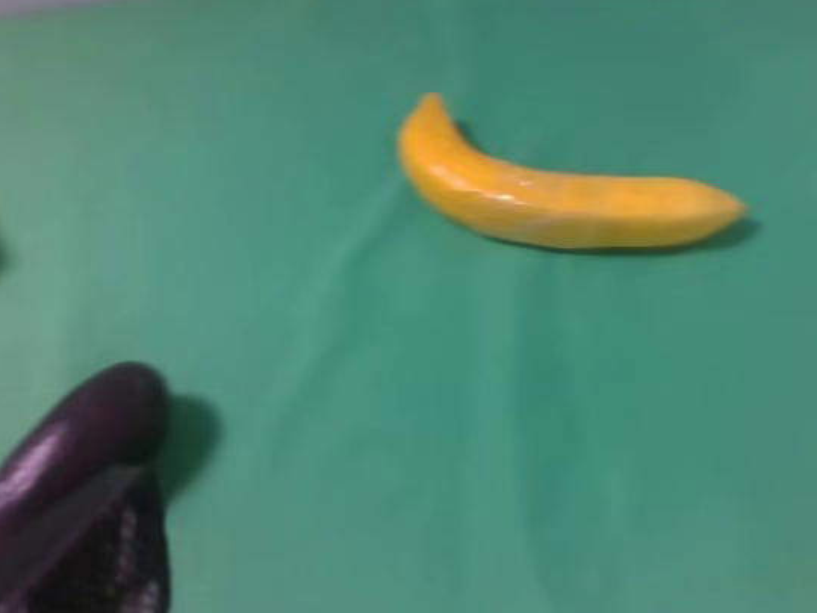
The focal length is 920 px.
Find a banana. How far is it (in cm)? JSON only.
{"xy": [513, 202], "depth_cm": 44.5}
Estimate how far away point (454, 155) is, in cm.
46.4
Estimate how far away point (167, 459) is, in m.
0.398
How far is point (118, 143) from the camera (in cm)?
53.5
